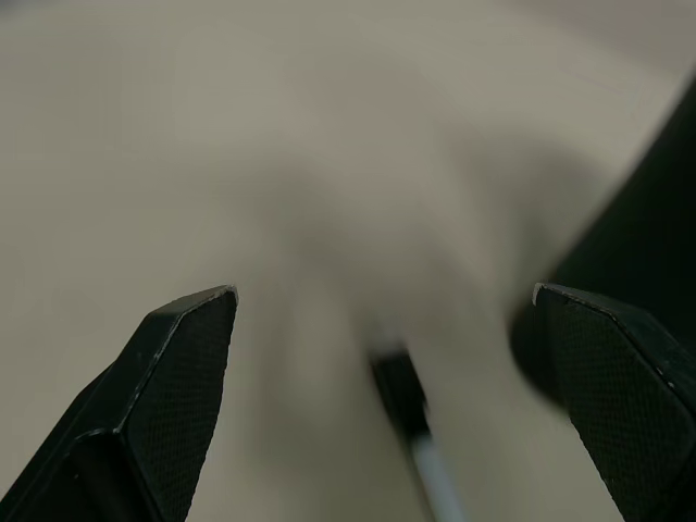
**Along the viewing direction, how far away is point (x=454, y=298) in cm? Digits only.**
18.4

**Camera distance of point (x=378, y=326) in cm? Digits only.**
16.9

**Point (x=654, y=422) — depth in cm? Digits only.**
6.3

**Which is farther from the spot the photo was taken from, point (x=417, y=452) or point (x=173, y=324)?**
point (x=417, y=452)

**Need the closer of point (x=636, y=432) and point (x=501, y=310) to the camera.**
point (x=636, y=432)

